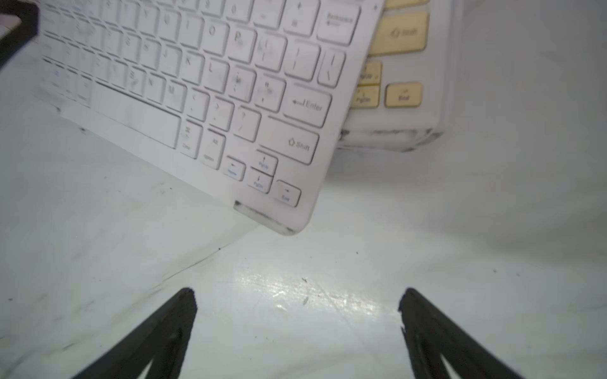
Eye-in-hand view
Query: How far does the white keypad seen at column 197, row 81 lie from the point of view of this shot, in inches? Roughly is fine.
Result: approx. 5 inches
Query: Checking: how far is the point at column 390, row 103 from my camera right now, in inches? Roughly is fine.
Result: approx. 4 inches
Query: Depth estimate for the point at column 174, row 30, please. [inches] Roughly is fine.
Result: approx. 5 inches
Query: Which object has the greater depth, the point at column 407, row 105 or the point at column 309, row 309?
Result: the point at column 309, row 309
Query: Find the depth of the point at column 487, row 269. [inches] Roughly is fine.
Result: approx. 5 inches
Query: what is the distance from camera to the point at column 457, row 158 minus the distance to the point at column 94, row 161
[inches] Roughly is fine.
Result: approx. -4 inches
